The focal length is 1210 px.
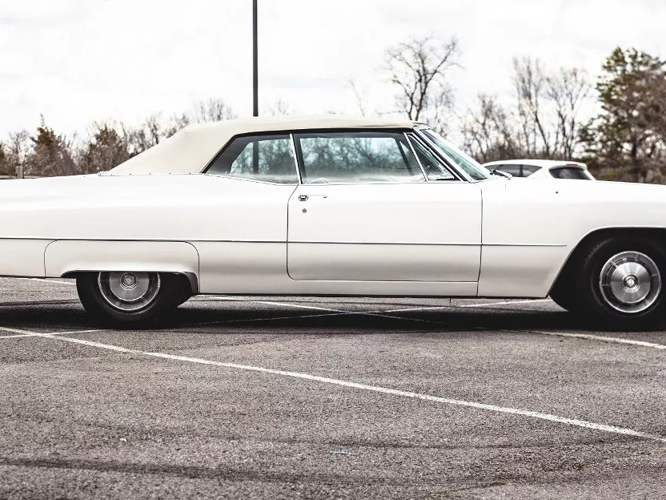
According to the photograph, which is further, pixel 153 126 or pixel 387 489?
pixel 153 126

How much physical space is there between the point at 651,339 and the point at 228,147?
134 inches

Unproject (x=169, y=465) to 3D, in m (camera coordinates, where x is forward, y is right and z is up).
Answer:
(4.82, -0.65, -0.85)

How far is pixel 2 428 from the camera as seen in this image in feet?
17.9

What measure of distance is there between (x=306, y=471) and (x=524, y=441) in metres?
1.13

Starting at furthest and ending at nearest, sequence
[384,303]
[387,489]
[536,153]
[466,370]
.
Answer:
[536,153], [384,303], [466,370], [387,489]

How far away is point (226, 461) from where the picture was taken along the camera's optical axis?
491 centimetres

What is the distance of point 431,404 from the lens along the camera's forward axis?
621cm

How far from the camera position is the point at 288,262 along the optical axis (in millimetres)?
8769

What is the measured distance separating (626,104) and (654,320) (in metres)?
53.3

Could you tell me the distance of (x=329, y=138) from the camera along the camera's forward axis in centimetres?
907

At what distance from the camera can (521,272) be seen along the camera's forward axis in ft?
29.1

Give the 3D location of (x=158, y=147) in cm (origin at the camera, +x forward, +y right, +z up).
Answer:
(921, -133, 78)

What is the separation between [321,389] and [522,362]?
161cm

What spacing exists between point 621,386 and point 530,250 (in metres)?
2.19

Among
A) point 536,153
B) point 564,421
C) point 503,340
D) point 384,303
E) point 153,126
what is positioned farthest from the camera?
point 536,153

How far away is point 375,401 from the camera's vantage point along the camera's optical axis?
6256 millimetres

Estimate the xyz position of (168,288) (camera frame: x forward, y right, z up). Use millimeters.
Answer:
(8995, -1221, -282)

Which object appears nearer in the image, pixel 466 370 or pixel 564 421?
pixel 564 421

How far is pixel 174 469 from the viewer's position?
4.77 metres

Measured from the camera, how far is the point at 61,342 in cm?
827

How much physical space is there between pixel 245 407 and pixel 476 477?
1.64 m

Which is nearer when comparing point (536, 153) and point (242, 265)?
point (242, 265)
